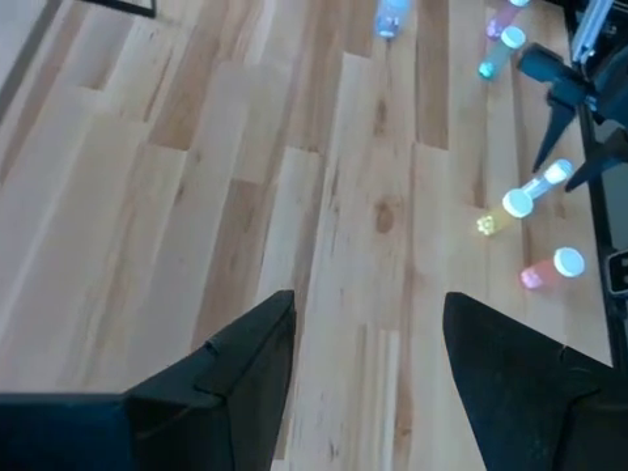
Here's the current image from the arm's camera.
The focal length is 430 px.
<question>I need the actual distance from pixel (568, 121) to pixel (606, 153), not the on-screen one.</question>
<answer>4.5 cm or so.</answer>
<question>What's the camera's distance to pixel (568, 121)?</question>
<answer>Approximately 38.2 cm.</answer>
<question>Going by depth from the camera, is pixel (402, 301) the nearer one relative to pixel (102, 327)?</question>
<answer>nope</answer>
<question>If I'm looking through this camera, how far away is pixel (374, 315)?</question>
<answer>38.3 cm, roughly.</answer>
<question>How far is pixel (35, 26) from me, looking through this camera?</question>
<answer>25.9 cm from the camera.</answer>
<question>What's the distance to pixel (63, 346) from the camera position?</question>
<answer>33.2 cm.</answer>
